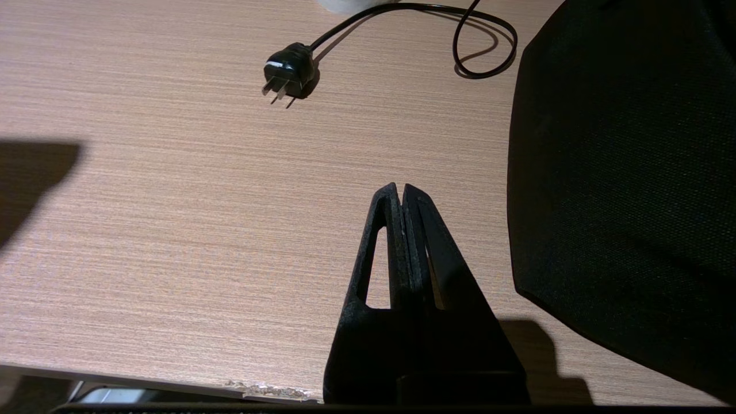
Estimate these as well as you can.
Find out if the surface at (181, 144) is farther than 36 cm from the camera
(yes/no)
No
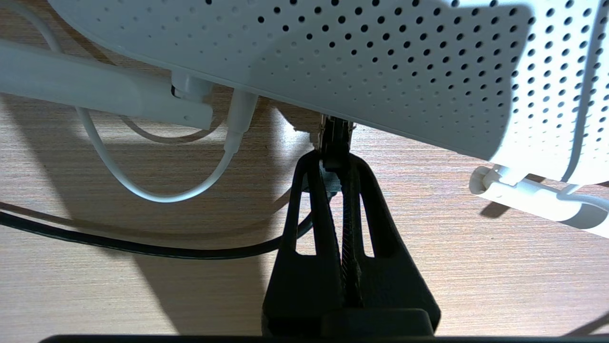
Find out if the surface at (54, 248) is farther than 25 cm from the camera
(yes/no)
No
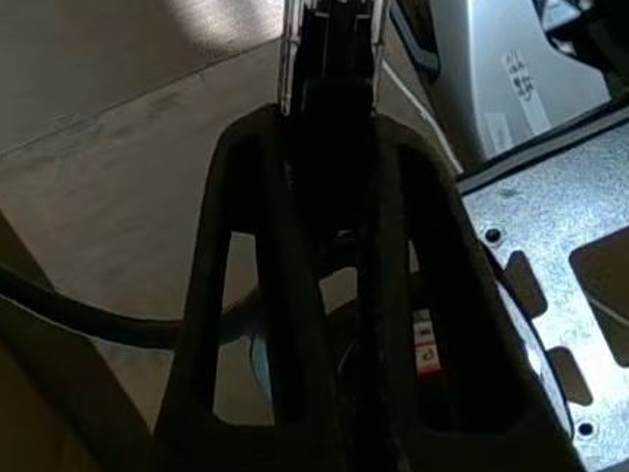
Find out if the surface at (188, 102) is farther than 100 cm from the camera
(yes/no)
Yes
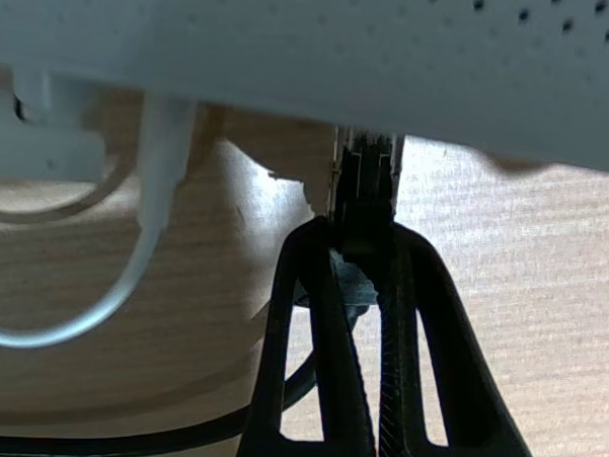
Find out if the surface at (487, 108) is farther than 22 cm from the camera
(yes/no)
No
